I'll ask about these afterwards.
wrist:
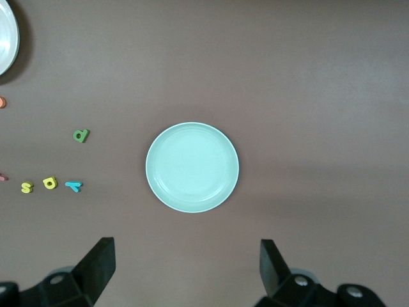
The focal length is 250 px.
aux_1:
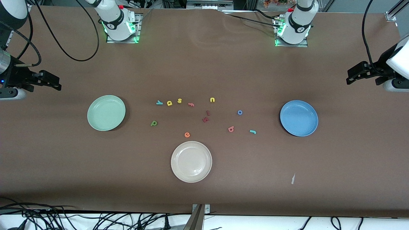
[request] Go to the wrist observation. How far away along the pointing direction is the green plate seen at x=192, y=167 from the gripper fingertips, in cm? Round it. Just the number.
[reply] 38
